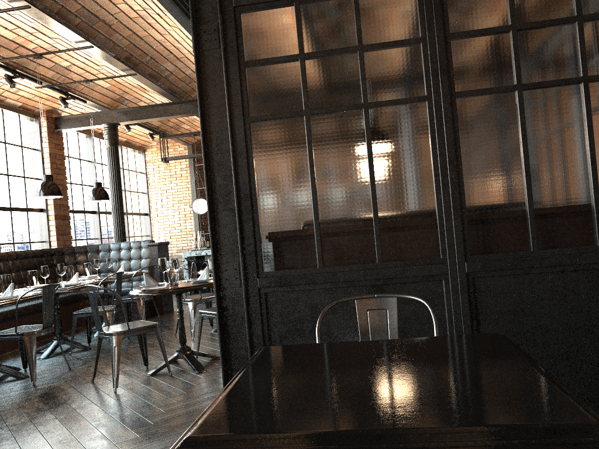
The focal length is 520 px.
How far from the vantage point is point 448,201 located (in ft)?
8.63

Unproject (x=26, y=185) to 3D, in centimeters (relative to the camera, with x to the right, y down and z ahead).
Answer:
(-449, -64, 854)

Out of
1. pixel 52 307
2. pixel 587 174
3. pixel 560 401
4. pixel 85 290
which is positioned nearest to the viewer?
pixel 560 401

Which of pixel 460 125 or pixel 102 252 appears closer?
pixel 460 125

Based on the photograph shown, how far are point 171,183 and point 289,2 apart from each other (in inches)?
420

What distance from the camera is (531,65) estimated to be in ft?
8.53

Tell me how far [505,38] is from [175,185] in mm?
11098

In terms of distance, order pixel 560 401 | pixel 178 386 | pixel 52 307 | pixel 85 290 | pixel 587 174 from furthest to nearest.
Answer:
pixel 85 290
pixel 52 307
pixel 178 386
pixel 587 174
pixel 560 401

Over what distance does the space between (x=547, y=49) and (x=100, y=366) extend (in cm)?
458

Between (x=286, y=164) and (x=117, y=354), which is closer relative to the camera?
(x=286, y=164)

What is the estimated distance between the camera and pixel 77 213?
992cm

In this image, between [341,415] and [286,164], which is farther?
[286,164]

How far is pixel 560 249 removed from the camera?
2.57m

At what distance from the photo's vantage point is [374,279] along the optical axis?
8.81 feet

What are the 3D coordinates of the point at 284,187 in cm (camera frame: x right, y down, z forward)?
(-8, -20, 277)

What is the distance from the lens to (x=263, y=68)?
279 cm

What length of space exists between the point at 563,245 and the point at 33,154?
8601 mm

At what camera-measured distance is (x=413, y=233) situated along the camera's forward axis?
268cm

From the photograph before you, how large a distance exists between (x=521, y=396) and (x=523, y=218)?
1688mm

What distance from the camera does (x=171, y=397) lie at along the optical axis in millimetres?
3838

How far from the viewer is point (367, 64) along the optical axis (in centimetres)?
271

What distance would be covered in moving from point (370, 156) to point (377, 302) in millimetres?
869

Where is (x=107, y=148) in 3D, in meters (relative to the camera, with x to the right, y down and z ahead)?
(-3.30, -1.31, 8.90)
